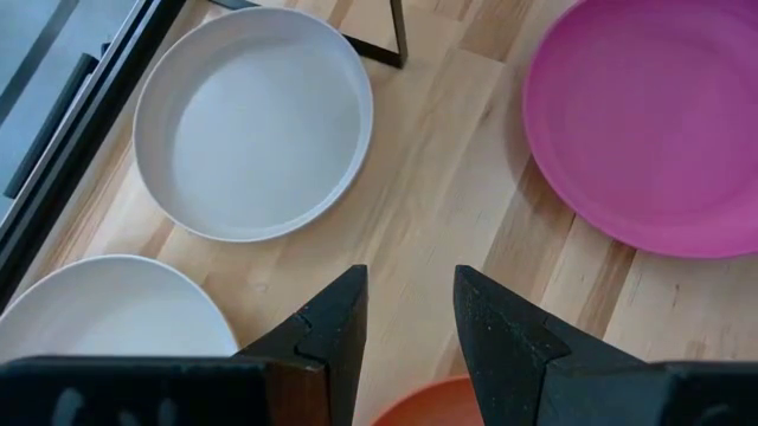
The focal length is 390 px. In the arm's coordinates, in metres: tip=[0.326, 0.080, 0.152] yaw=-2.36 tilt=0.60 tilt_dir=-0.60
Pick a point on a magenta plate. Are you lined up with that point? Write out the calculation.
Magenta plate: pixel (641, 90)
Where the gripper would land, going straight down: (426, 298)
Offset right in the image ≈ 0.159 m
Offset up in the image ≈ 0.146 m
Image right, in the arm's axes = (cos(yaw), sin(yaw)) = (cos(-2.36), sin(-2.36)) = (-0.710, -0.704)
Image up, in the arm's axes = (-sin(yaw), cos(yaw)) = (0.704, -0.710)
Move = offset right × image right + offset up × image up = 0.159 × (-0.710, -0.704) + 0.146 × (0.704, -0.710) = (-0.010, -0.216) m
Target = tip + move = (0.326, 0.080) + (-0.010, -0.216) = (0.316, -0.136) m
Distance to move = √((-0.010)² + (-0.216)²) = 0.216 m
Lined up (within 0.02 m)? 0.216 ≥ 0.02, so no
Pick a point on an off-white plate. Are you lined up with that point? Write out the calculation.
Off-white plate: pixel (254, 120)
Where the gripper would land, going straight down: (426, 298)
Offset right in the image ≈ -0.133 m
Offset up in the image ≈ 0.140 m
Image right, in the arm's axes = (cos(yaw), sin(yaw)) = (cos(-2.36), sin(-2.36)) = (-0.710, -0.704)
Image up, in the arm's axes = (-sin(yaw), cos(yaw)) = (0.704, -0.710)
Move = offset right × image right + offset up × image up = -0.133 × (-0.710, -0.704) + 0.140 × (0.704, -0.710) = (0.193, -0.006) m
Target = tip + move = (0.326, 0.080) + (0.193, -0.006) = (0.519, 0.074) m
Distance to move = √(0.193² + (-0.006)²) = 0.193 m
Lined up (within 0.02 m)? 0.193 ≥ 0.02, so no
